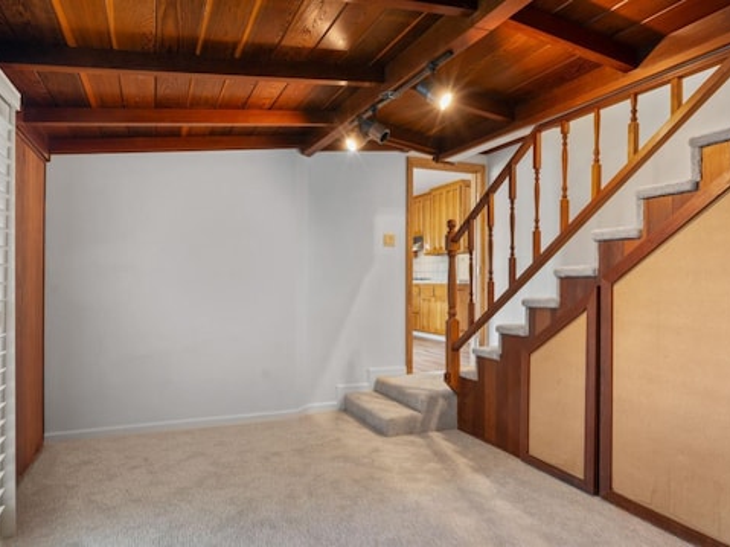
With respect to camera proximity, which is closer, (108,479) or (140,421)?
(108,479)

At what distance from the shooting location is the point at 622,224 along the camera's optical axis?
369cm

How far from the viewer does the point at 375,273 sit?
477 centimetres

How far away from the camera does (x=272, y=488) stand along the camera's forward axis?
296 cm

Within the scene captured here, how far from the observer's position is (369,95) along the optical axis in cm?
309

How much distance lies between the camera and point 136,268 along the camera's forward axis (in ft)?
13.4

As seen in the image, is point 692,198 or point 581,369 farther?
point 581,369

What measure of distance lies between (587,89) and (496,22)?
1109 mm

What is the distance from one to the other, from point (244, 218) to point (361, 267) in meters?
1.08

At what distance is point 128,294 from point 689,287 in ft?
11.8

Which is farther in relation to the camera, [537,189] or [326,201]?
[326,201]

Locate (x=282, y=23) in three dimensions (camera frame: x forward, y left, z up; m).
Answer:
(2.34, 0.35, 1.07)

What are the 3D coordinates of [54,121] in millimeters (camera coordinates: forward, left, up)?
(3292, 1833, 900)

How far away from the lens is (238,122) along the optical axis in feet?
11.5

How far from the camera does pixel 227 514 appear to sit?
2656 millimetres

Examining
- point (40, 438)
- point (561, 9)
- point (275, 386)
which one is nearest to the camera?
point (561, 9)

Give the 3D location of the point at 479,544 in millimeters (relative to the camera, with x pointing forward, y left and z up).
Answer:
(2301, -486, -1151)

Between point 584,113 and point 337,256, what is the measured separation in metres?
2.34

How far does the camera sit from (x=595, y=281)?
276 centimetres

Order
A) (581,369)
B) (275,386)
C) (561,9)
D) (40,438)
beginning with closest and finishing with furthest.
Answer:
(561,9), (581,369), (40,438), (275,386)

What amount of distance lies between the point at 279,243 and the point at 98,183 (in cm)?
136

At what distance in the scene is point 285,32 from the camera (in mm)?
2436

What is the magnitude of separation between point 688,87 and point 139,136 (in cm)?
368
